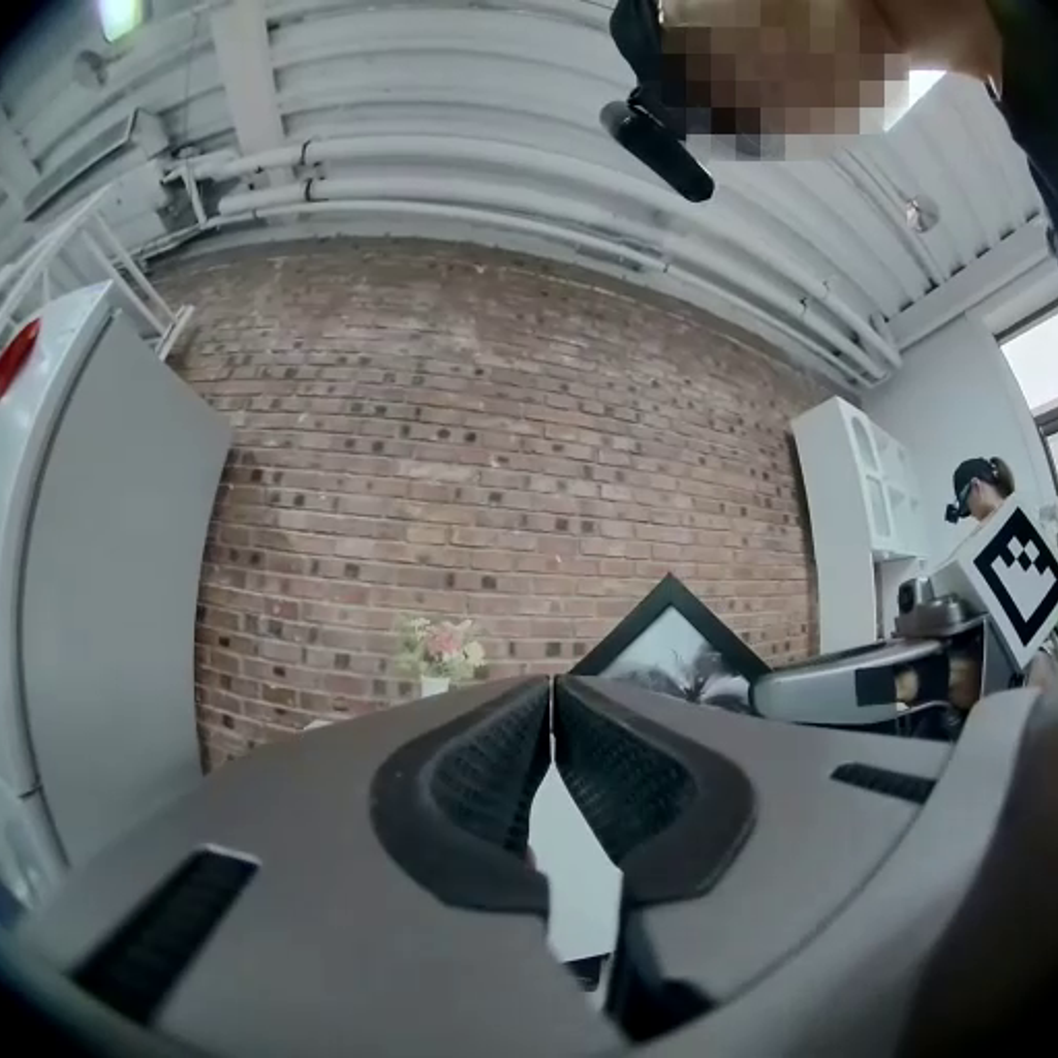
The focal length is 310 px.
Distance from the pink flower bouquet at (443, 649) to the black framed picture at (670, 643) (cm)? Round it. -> 49 centimetres
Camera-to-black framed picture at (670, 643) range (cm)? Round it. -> 18 centimetres
